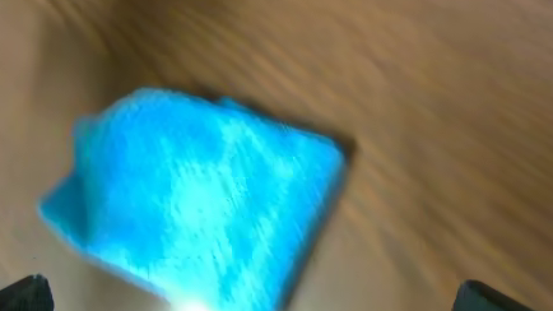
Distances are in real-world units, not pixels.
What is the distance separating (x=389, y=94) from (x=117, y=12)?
0.740ft

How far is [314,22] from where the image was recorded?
0.969 feet

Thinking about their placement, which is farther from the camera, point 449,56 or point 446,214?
point 449,56

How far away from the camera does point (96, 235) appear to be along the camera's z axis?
250mm

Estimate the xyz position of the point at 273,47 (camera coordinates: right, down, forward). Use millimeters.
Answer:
(-3, -77, 297)

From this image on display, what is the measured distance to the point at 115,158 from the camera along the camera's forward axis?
259 millimetres

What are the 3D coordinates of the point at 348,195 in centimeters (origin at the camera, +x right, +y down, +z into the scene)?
(4.5, 2.5, 26.2)

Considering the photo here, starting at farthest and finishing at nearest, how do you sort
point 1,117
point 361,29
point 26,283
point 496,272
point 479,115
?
point 1,117
point 361,29
point 479,115
point 496,272
point 26,283

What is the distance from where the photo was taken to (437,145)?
259mm

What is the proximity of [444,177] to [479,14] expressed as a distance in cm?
11.0

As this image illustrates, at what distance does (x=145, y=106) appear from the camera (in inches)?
10.36

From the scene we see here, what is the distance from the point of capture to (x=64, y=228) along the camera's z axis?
0.816 ft

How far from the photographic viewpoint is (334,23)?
11.50 inches

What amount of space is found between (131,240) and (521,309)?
0.709ft

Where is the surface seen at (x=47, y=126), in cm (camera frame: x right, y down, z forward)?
(-18.4, -2.3, 31.9)

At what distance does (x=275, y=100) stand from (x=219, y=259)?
0.12 m

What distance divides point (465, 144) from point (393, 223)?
0.07m

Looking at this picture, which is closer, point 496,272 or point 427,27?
point 496,272

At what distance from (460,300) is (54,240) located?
0.29 m

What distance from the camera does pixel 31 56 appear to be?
340mm

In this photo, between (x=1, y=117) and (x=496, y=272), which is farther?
(x=1, y=117)

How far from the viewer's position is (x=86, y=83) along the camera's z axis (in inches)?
12.66

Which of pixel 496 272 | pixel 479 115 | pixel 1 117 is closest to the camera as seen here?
pixel 496 272
